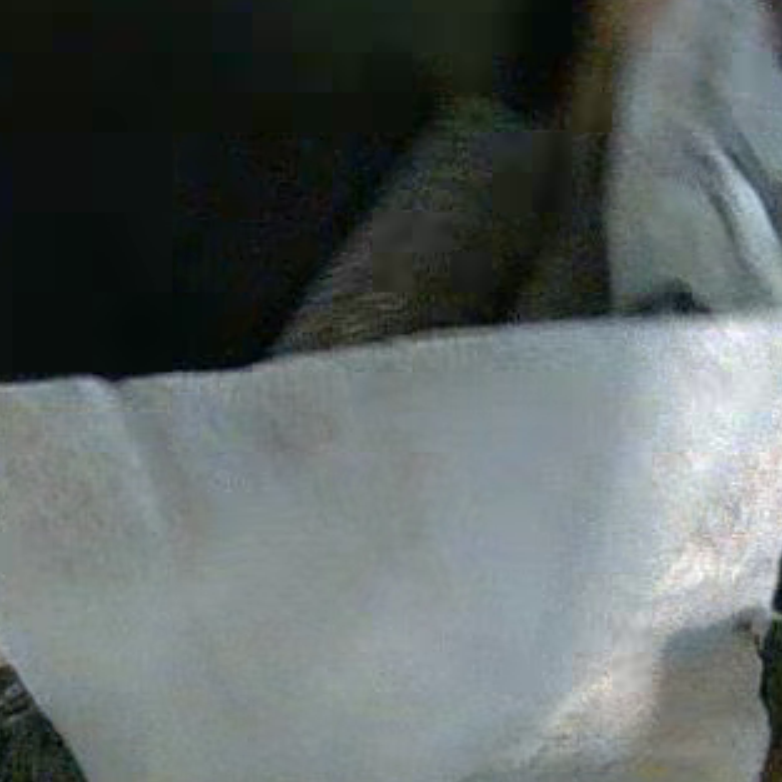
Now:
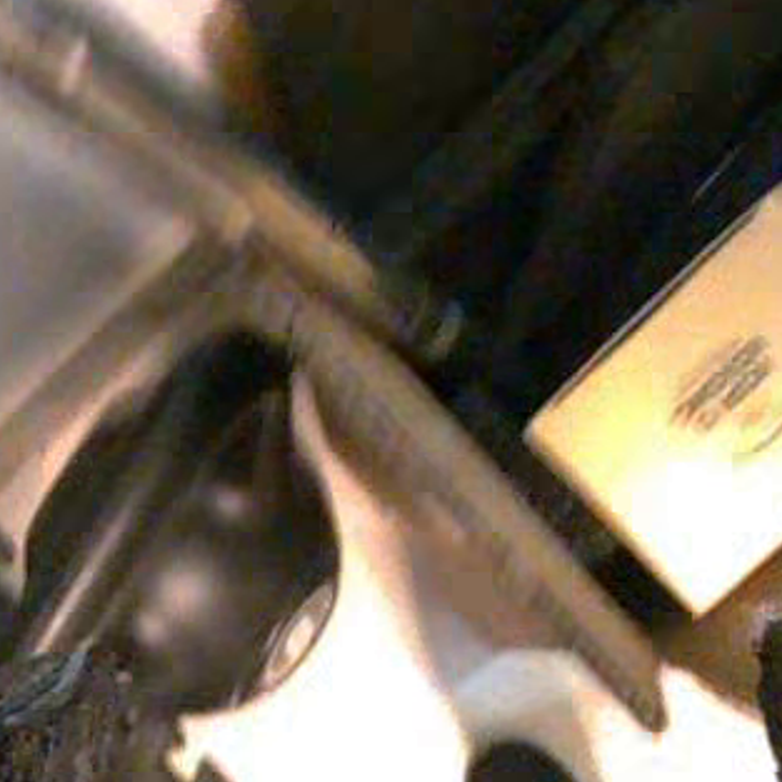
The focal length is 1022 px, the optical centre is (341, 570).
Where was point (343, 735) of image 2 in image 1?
out of view
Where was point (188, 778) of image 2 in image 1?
out of view
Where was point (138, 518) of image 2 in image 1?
out of view
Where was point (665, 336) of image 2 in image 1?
out of view
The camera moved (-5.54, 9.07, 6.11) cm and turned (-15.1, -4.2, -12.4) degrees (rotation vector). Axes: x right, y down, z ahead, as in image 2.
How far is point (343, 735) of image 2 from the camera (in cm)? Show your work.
Match in image 1: out of view, so can't triangulate
Estimated depth: about 68.3 cm
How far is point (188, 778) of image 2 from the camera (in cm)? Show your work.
Match in image 1: out of view, so can't triangulate
Estimated depth: about 68.7 cm
